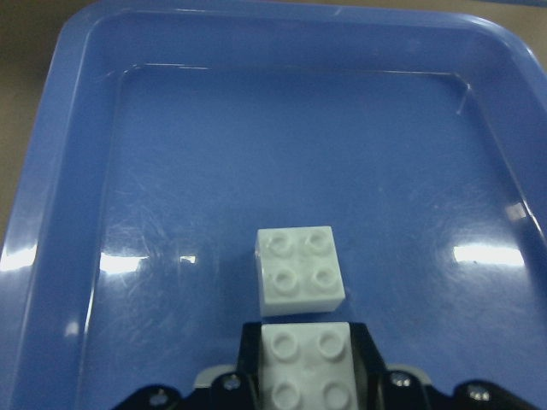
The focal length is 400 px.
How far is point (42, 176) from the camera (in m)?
0.153
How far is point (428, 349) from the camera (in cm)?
16.9
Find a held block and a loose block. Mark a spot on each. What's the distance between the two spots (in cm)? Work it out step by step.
Held block: at (305, 368), depth ≈ 14.3 cm
Loose block: at (300, 269), depth ≈ 16.1 cm
Gap in the image plane ≈ 3.3 cm
Depth gap = 16.1 - 14.3 = 1.8 cm
Straight-line distance = √(gap in the image plane² + depth gap²) = √(3.3² + 1.8²) = 3.8 cm
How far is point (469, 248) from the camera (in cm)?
19.8
